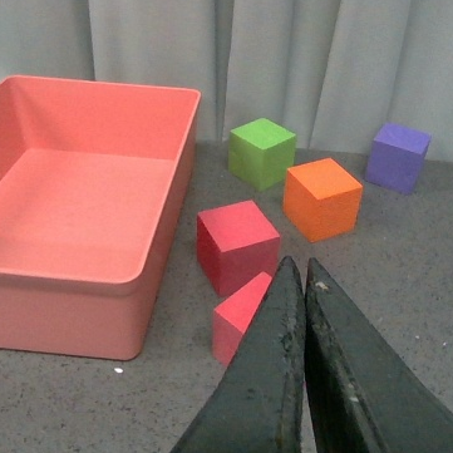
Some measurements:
- From the camera's view, which of the two is not the leftmost: the purple cube at (399, 151) or the block at (320, 192)?
(A) the purple cube
(B) the block
- A
- With left and right reversed by mistake, which of the purple cube at (399, 151) or the block at (320, 192) would be picked as 'the one on the left'?
(A) the block
(B) the purple cube
- B
